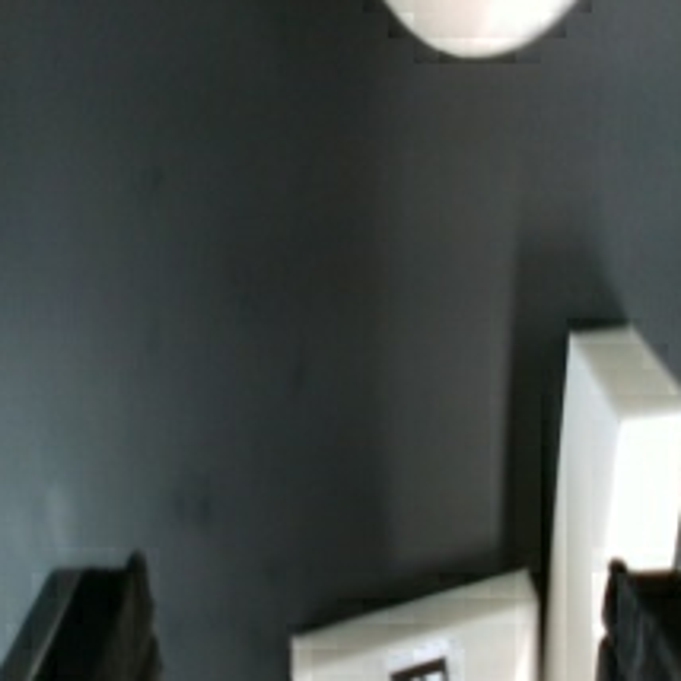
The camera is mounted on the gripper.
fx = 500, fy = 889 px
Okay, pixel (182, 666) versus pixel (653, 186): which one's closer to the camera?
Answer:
Pixel (653, 186)
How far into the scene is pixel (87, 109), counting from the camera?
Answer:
13.5 cm
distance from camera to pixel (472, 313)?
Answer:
15.6 cm
